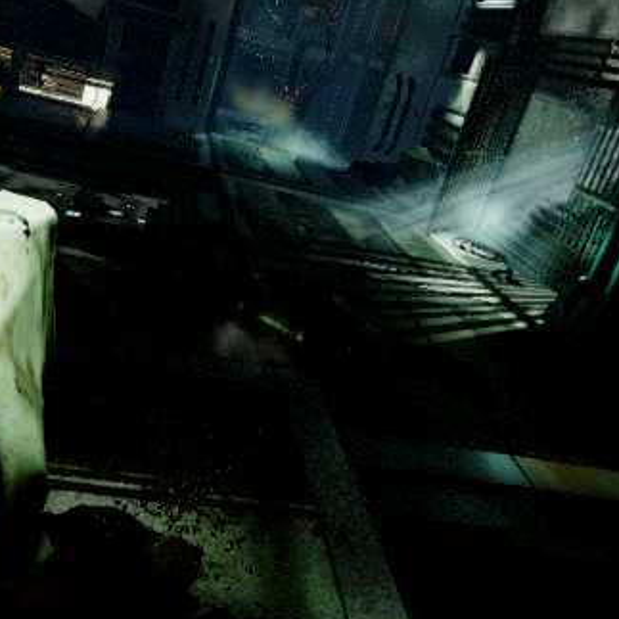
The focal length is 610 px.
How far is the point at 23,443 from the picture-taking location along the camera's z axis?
1754 mm

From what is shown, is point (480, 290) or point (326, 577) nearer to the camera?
point (326, 577)

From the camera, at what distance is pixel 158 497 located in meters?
2.50

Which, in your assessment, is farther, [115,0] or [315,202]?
[115,0]

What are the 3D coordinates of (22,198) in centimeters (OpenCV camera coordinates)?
(-104, -40, 209)

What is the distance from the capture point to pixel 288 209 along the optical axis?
9257 mm

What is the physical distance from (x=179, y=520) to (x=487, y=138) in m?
9.50

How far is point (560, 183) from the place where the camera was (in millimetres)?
11731

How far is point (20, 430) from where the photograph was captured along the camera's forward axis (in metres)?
1.74

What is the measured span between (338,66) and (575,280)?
433 inches

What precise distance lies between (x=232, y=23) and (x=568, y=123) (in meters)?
6.97

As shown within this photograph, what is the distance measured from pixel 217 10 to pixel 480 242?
7.17m

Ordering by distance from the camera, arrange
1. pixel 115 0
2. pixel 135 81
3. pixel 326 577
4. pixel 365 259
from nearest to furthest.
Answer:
pixel 326 577
pixel 365 259
pixel 115 0
pixel 135 81

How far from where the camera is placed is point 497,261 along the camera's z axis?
10085 mm

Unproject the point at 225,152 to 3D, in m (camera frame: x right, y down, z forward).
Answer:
(-1.69, -3.16, 11.76)

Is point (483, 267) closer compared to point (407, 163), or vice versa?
point (483, 267)

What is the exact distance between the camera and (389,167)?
44.4 ft

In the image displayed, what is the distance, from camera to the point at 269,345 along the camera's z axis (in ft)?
16.8

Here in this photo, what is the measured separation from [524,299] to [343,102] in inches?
380

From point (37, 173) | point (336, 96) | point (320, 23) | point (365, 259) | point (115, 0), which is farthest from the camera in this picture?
point (336, 96)

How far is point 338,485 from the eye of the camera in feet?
9.64

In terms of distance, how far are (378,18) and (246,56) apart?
12.2 feet

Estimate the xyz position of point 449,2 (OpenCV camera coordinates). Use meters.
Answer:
(3.12, -6.85, 13.03)
